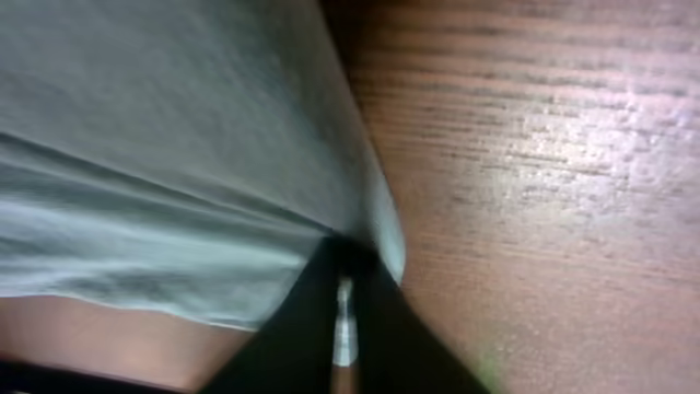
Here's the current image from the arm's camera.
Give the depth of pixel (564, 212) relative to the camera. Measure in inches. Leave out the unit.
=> 3.0
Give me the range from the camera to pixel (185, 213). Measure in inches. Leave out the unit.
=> 4.1
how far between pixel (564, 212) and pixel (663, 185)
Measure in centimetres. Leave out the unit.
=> 1.7
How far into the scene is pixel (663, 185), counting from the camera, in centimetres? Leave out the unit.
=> 6.7
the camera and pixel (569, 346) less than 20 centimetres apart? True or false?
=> true
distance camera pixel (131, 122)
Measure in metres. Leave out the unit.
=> 0.085
